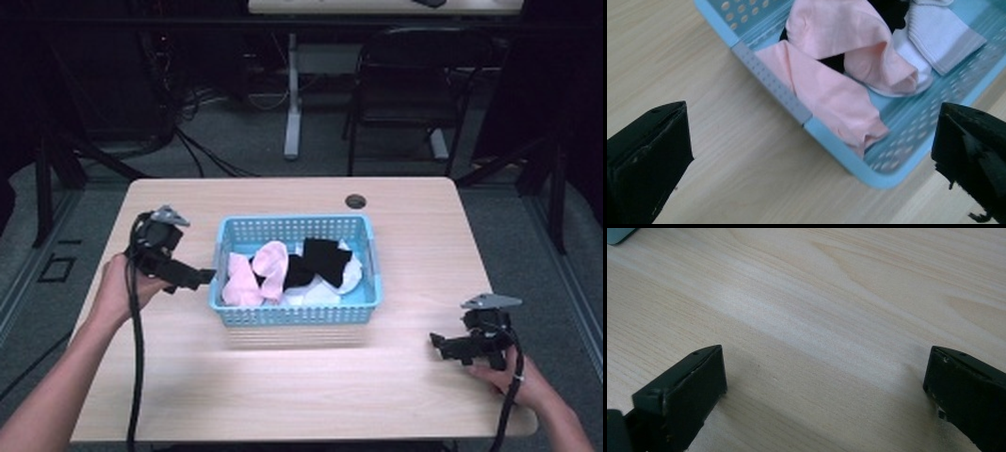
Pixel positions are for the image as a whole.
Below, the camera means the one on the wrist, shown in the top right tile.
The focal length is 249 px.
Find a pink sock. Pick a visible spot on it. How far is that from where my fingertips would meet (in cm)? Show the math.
Where the fingertips would meet: pixel (809, 113), depth ~ 11.4 cm
Pink sock: pixel (832, 94), depth ~ 24.5 cm
Forward = object depth - fingertip depth = 24.5 - 11.4 = 13.1 cm
Right of the fingertips ~ 3.4 cm
Down from the fingertips ~ -1.0 cm
Distance = sqrt(forward**2 + right**2 + down**2) = sqrt(13.1**2 + 3.4**2 + (-1.0)**2) = 13.6 cm
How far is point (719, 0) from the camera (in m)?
0.23
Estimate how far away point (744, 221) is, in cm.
22.0
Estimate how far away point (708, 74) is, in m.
0.27
